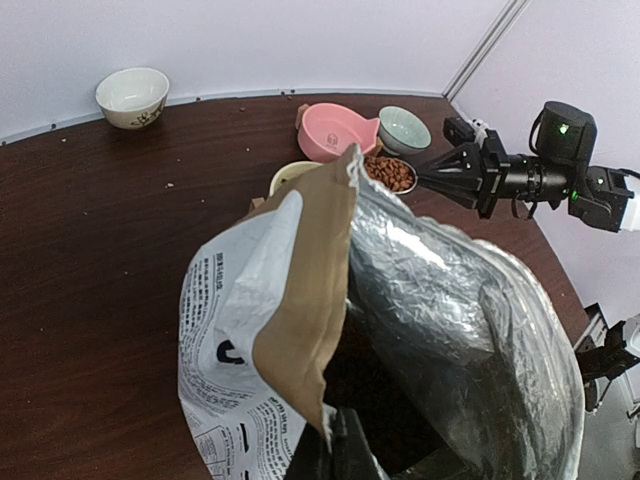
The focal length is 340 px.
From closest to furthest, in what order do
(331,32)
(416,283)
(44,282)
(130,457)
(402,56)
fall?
(416,283) < (130,457) < (44,282) < (331,32) < (402,56)

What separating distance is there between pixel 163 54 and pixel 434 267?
0.54 m

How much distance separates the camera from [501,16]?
638 millimetres

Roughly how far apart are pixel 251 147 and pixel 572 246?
770 mm

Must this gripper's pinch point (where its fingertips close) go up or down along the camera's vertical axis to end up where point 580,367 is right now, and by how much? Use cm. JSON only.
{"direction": "down", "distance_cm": 17.9}

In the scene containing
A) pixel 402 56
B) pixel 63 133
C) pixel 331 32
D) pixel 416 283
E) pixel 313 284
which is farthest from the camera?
pixel 402 56

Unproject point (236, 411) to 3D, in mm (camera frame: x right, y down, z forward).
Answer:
(-39, 67, 126)

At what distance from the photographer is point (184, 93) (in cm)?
52.5

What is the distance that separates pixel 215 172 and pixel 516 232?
24.07 inches

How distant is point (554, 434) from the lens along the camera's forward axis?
10.4 cm

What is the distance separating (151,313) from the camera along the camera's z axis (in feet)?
1.14

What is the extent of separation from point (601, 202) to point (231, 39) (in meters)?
0.60

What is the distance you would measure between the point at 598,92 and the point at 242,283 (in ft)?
2.76

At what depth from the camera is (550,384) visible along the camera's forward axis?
0.370 ft

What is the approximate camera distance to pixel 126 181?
1.350 ft

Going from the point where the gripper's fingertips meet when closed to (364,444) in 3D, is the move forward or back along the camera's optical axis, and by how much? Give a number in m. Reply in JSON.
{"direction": "back", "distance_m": 0.022}

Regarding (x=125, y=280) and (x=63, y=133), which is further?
(x=63, y=133)

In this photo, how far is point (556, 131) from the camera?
0.30 metres

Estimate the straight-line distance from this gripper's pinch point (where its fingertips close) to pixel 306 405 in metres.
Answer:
0.02

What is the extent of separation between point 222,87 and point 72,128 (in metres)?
0.28

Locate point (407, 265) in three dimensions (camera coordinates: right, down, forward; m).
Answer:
(0.034, 0.007, 0.143)

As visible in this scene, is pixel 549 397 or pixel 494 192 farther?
pixel 494 192

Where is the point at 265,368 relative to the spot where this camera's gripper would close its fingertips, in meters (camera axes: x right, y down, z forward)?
(-0.020, -0.017, 0.004)

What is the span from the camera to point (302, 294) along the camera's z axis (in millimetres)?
108

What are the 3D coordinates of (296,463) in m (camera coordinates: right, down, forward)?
(-0.007, 0.047, 0.064)

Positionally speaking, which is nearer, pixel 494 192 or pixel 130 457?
pixel 130 457

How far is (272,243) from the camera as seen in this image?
0.420ft
